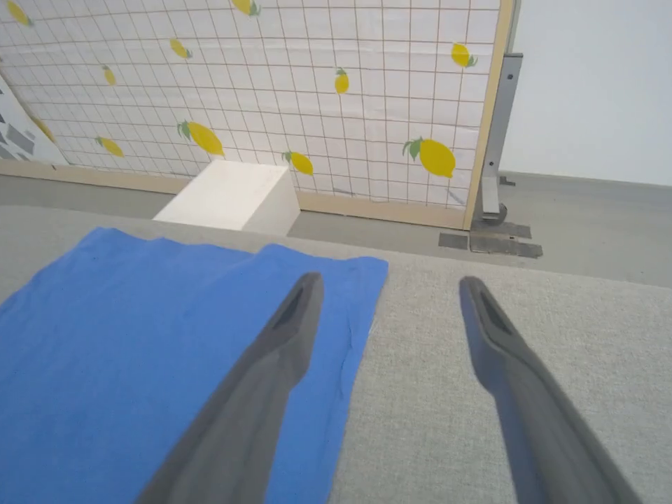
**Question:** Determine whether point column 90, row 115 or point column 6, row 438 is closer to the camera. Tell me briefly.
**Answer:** Point column 6, row 438 is the nearer one.

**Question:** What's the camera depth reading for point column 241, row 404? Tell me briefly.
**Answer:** 6.6 cm or so.

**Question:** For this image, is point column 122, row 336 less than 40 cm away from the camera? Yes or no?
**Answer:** yes

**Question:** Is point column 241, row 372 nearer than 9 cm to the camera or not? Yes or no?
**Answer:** yes

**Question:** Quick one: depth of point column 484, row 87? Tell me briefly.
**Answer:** Somewhere near 61.1 cm.

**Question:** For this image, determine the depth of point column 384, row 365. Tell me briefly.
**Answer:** 25.3 cm or so.

